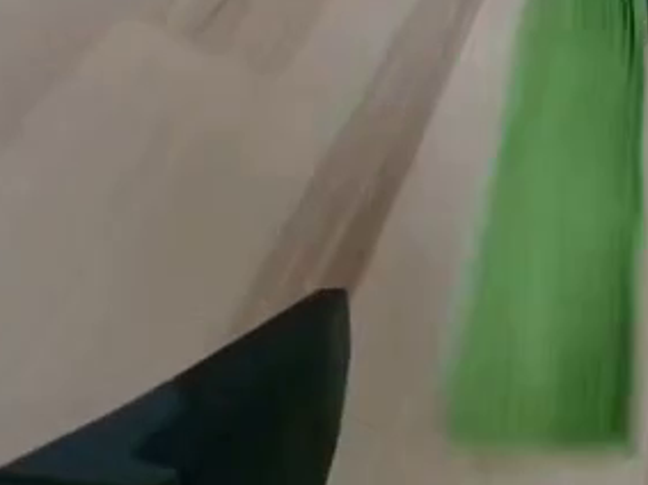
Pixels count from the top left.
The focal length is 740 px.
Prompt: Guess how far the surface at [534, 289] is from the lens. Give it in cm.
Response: 11.0 cm

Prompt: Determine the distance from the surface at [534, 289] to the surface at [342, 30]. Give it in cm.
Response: 15.1 cm

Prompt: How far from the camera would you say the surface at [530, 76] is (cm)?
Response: 11.5 cm

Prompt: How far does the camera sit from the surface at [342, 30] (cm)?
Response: 23.8 cm

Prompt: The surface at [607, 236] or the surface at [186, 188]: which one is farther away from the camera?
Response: the surface at [186, 188]

